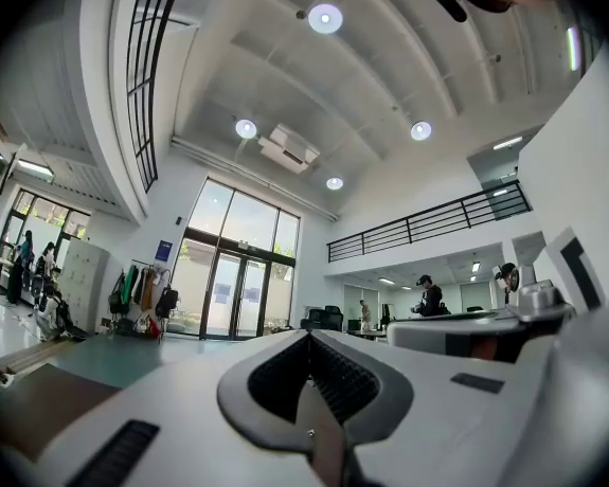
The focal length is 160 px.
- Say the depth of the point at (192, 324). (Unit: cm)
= 331.8
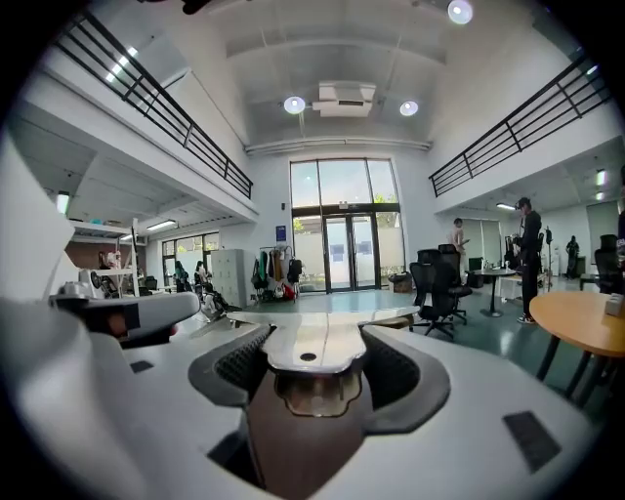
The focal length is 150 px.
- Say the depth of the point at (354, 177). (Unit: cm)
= 467.0
